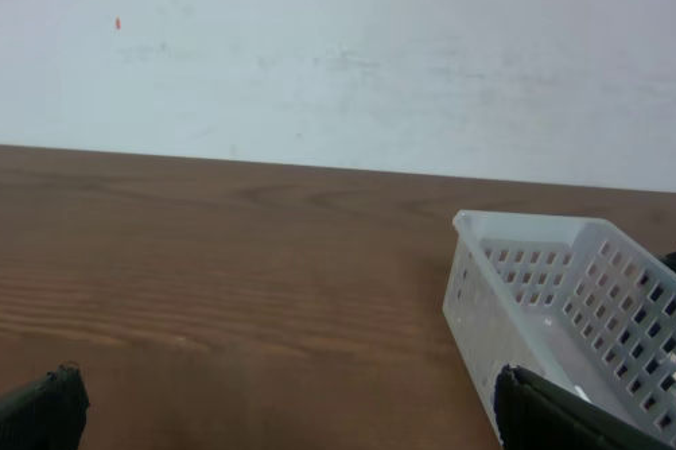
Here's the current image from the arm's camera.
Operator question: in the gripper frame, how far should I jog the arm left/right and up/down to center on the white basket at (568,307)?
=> To line the gripper up with the white basket at (568,307) in its own frame, it should move 236 mm to the right and 141 mm down.
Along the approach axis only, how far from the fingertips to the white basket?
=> Along the tool axis, the white basket sits beyond the tool tip by 229 mm.
